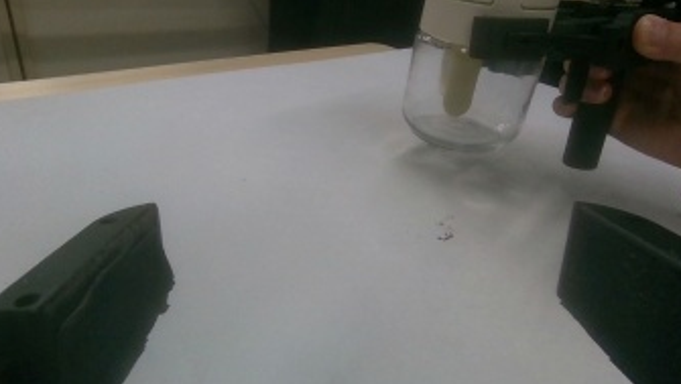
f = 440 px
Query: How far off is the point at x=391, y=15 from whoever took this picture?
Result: Close to 113.9 cm.
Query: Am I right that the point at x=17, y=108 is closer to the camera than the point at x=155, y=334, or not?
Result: No.
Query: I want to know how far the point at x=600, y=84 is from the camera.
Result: Its depth is about 29.0 cm.
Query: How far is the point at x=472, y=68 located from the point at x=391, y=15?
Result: Somewhere around 94.3 cm.
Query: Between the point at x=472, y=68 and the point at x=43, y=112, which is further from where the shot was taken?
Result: The point at x=43, y=112, it's more distant.
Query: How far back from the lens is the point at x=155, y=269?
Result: Depth: 8.5 cm.
